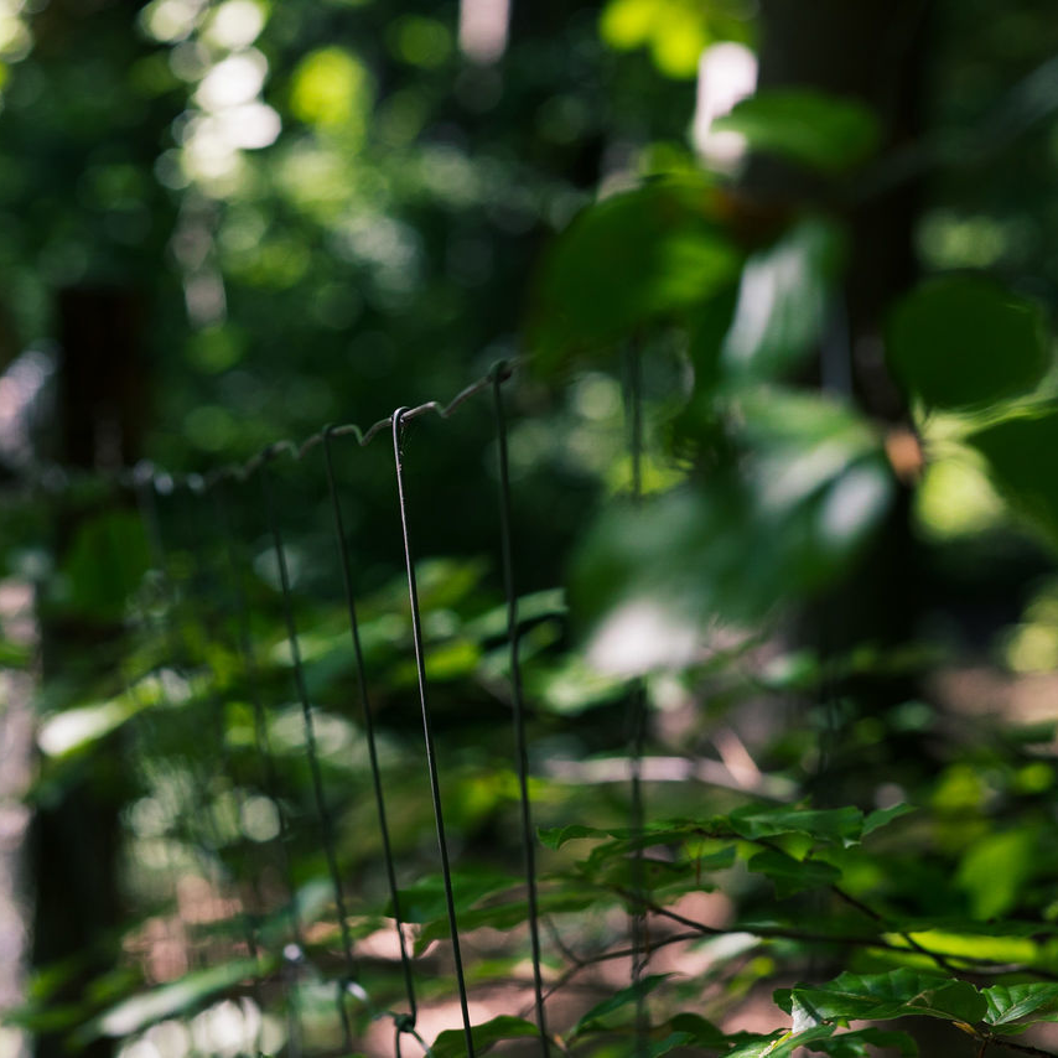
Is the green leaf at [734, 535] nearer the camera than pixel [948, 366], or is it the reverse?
the green leaf at [734, 535]
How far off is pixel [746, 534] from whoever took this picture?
0.317 meters
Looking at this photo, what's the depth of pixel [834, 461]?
0.333 meters
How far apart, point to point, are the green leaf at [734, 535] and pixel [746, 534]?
0.003 meters
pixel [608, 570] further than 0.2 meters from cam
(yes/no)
yes
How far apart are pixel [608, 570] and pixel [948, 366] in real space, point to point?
0.175 meters
